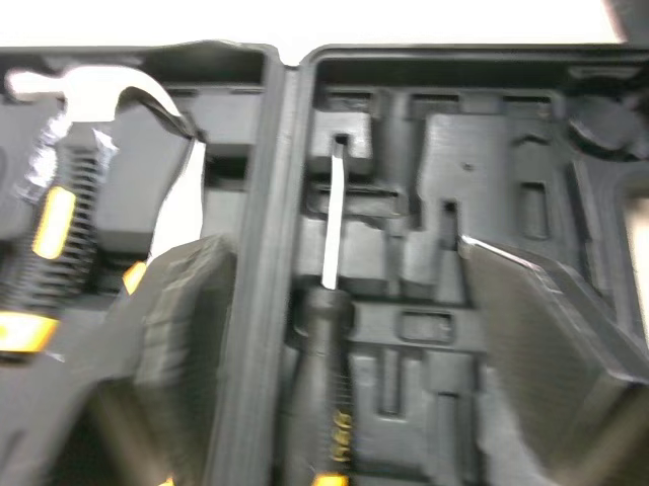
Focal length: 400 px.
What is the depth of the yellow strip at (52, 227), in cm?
18.3
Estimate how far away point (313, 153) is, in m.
0.183
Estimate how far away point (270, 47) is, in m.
0.191
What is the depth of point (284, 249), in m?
0.161
